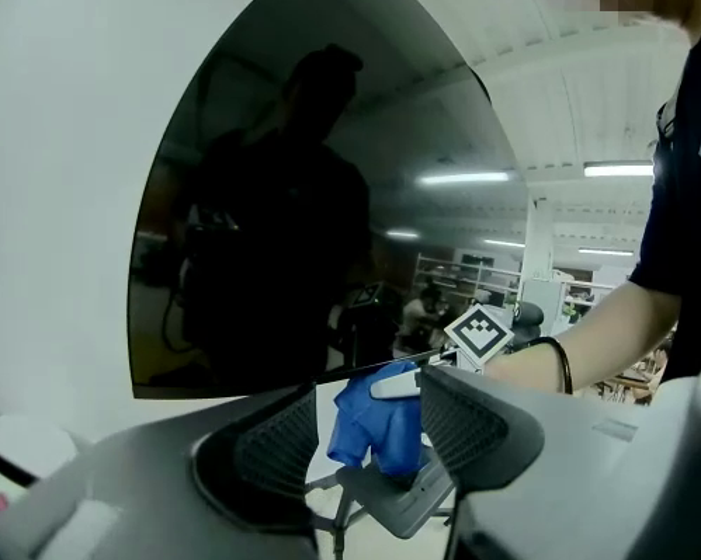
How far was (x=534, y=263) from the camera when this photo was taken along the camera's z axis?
251.6 centimetres

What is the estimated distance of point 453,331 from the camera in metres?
0.253

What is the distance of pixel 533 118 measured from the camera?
1.262 m

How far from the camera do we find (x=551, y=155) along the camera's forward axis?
5.237 feet

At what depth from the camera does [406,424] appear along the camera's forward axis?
0.205 meters

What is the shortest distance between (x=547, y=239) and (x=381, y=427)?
3947mm

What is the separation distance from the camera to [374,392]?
0.230m

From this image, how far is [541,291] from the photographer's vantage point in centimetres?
212.0

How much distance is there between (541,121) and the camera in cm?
124.0

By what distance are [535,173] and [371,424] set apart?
3.300 m

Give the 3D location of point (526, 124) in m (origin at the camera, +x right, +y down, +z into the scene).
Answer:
(1.698, -1.529, 1.368)

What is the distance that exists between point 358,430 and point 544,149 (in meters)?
3.014

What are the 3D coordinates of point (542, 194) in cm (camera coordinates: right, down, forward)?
(299.0, -132.7, 240.9)

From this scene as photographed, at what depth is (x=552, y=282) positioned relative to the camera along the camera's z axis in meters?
2.015

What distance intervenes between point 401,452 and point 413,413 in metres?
0.046

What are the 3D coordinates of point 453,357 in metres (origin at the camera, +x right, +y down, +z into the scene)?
(0.130, 0.101, 0.246)
